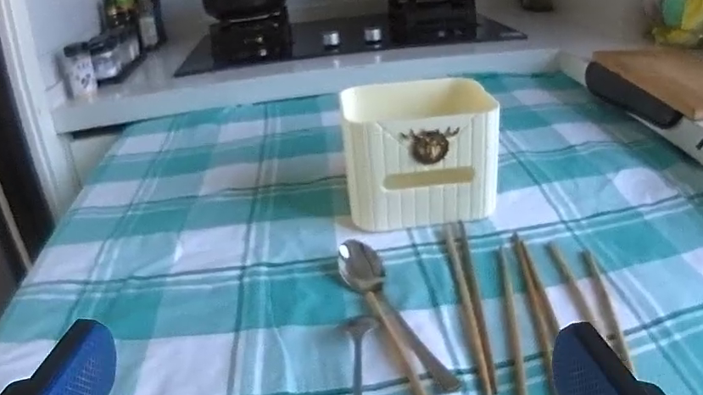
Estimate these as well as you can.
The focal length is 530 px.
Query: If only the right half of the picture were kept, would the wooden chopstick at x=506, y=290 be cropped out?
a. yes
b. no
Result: b
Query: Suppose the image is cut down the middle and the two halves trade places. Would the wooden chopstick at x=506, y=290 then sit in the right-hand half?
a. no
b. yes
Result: a
